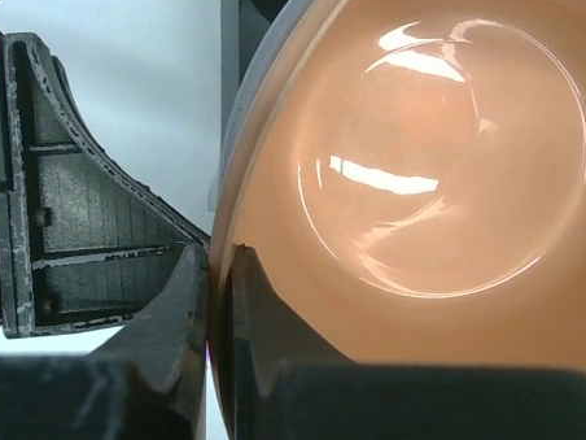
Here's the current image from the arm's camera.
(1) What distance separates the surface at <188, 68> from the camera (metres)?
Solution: approx. 0.537 m
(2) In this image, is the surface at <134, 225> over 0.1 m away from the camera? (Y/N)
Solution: Y
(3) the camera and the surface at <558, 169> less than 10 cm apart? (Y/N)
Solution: N
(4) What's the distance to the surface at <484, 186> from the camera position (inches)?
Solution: approx. 8.3 in
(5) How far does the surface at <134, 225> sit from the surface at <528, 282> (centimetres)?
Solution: approx. 14.9 cm
